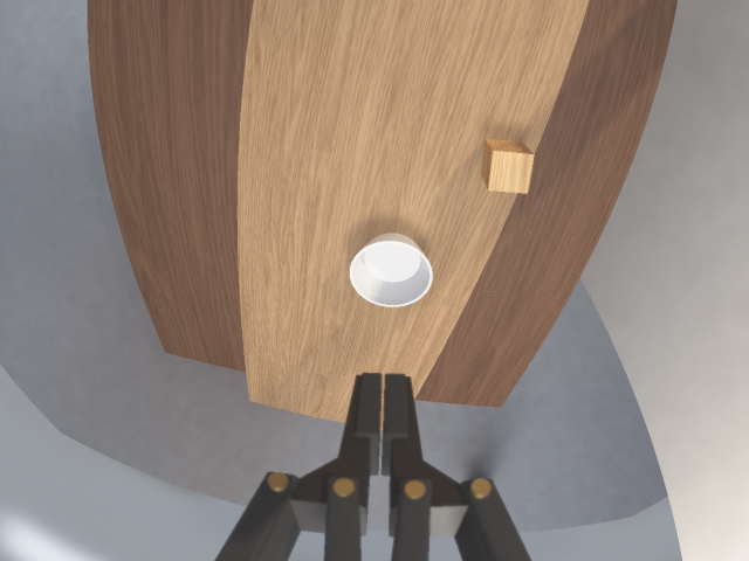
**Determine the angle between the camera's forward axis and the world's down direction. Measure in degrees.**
39°.

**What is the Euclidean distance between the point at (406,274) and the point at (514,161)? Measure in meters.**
0.153 m.

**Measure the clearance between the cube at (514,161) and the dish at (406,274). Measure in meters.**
0.078 m.

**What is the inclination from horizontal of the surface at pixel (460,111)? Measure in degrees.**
0°.

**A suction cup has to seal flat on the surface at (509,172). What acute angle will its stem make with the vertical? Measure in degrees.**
0°.

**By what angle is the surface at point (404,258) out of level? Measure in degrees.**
0°.

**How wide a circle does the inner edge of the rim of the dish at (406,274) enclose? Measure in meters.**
0.070 m.

